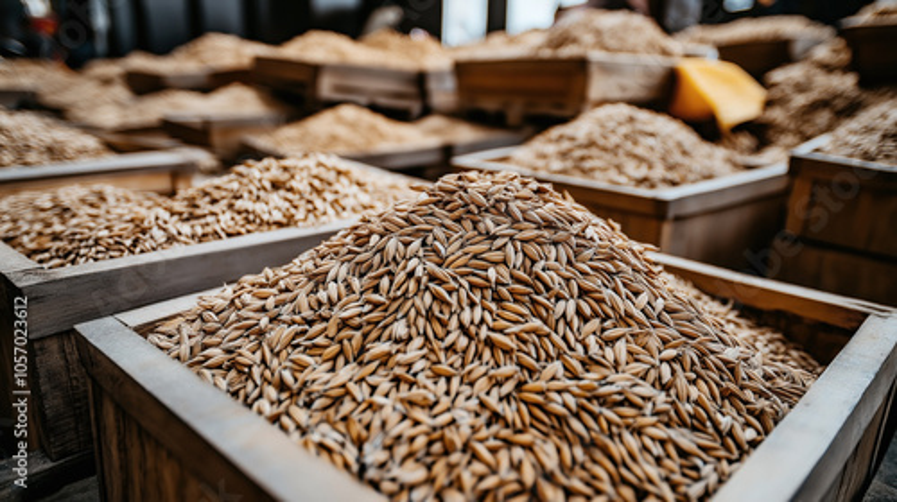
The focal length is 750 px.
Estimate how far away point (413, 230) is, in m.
0.585
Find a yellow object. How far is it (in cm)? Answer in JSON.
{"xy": [716, 94], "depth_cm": 127.0}
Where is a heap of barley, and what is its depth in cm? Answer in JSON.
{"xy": [627, 149], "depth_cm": 98.0}
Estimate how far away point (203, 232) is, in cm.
71.4
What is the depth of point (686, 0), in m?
1.924
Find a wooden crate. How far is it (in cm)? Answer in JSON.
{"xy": [679, 208], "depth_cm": 86.6}
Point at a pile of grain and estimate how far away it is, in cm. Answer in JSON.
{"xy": [365, 131], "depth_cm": 138.7}
